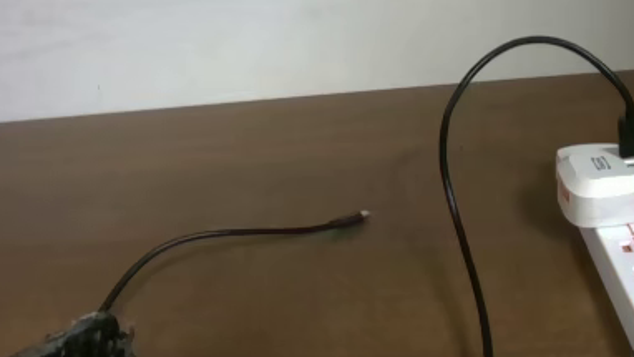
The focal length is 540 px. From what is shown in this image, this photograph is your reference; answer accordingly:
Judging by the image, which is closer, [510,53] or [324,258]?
[324,258]

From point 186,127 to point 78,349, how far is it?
0.541 m

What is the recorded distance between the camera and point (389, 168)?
474 mm

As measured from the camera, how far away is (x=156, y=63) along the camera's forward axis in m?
0.639

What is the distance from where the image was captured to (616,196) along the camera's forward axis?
1.022 feet

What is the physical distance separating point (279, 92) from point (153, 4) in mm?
165

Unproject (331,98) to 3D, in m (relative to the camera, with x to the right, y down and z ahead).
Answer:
(0.018, -0.092, 0.620)

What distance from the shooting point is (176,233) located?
444 mm

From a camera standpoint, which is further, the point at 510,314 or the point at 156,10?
the point at 156,10

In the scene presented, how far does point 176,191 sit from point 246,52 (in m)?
0.199

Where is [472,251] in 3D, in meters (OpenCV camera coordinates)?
(0.108, 0.051, 0.366)

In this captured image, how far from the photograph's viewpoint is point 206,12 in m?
0.598

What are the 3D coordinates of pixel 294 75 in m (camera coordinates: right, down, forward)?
(-0.024, -0.119, 0.624)

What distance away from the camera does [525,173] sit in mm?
431

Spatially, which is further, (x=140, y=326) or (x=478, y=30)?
(x=478, y=30)

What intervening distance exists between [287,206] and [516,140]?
21.8cm

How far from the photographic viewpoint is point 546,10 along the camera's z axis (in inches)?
21.42

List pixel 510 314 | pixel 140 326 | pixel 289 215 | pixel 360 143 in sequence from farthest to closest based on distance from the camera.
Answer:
pixel 360 143 > pixel 289 215 > pixel 140 326 > pixel 510 314

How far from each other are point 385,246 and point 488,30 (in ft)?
1.013

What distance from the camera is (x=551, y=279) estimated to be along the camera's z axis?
0.329 metres

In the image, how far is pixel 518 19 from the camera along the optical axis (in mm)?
554

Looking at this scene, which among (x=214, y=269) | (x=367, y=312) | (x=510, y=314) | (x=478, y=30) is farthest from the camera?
(x=478, y=30)

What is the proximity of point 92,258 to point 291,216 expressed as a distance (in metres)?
0.152
